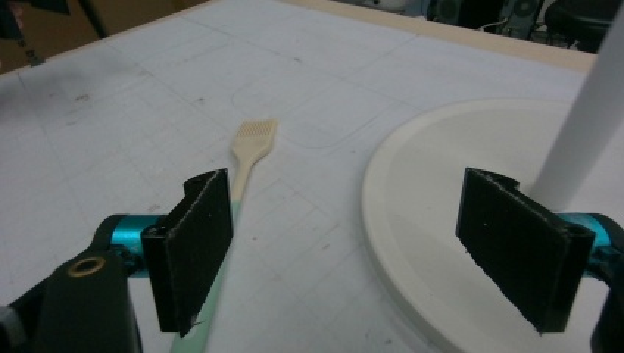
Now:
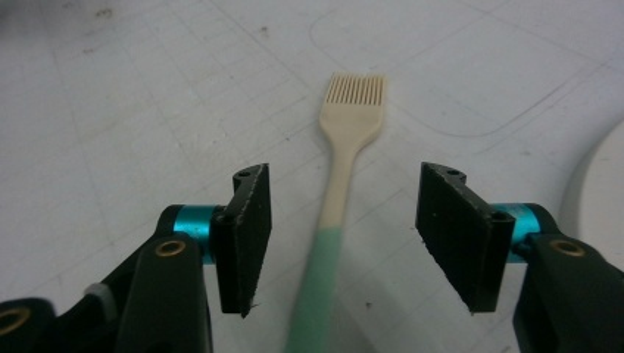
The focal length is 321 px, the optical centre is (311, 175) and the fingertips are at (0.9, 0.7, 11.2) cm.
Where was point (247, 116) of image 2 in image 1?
[187, 151]
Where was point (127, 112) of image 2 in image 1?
[101, 158]
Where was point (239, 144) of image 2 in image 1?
[180, 168]
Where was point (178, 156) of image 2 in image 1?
[139, 179]
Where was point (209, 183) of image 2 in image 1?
[160, 191]
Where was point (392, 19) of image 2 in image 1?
[285, 87]
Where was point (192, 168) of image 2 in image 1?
[148, 184]
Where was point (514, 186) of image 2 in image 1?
[344, 170]
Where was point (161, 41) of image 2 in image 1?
[126, 113]
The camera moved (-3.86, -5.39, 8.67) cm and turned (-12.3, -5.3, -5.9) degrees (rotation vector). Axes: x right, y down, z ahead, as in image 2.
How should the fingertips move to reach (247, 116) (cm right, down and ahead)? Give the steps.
In image 1: (187, 151)
Lens distortion: small
Corrected for the turn = (187, 151) rotated by (12.3, 5.3, 5.9) degrees = (222, 70)
Disparity in y = 70 - 116 = -46 px
Pixels from centre = 70 - 175 = -105 px
Depth = (focal length * move down - pixels from centre * move ahead) / disparity = (321 * (-5.39) - (-105) * 8.67) / (-46) = (-1730.19 - (-910.35)) / (-46) = -819.84 / (-46) = 17.8 cm
Right of the camera = (x - centre x) * depth / focal length = (247 - 311) * 17.8 / 321 = -3.5 cm
Down from the camera = (y - centre y) * depth / focal length = (116 - 175) * 17.8 / 321 = -3.3 cm
From the fingertips = (right, down, depth) - fingertips = (-3.5, -3.3, 17.8) - (0.9, 0.7, 11.2) = (-4.4, -4.0, 6.6) cm
If I closed now, would that point be between the fingertips? no
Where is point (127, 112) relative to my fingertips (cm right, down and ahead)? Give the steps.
In image 1: (101, 158)
Lens distortion: small
Corrected for the turn = (101, 158) rotated by (12.3, 5.3, 5.9) degrees = (140, 70)
Disparity in y = 70 - 112 = -42 px
Pixels from centre = 70 - 175 = -105 px
Depth = (focal length * move down - pixels from centre * move ahead) / disparity = (321 * (-5.39) - (-105) * 8.67) / (-42) = (-1730.19 - (-910.35)) / (-42) = -819.84 / (-42) = 19.5 cm
Right of the camera = (x - centre x) * depth / focal length = (127 - 311) * 19.5 / 321 = -11.2 cm
Down from the camera = (y - centre y) * depth / focal length = (112 - 175) * 19.5 / 321 = -3.8 cm
From the fingertips = (right, down, depth) - fingertips = (-11.2, -3.8, 19.5) - (0.9, 0.7, 11.2) = (-12.1, -4.5, 8.3) cm
If I closed now, would that point be between the fingertips? no
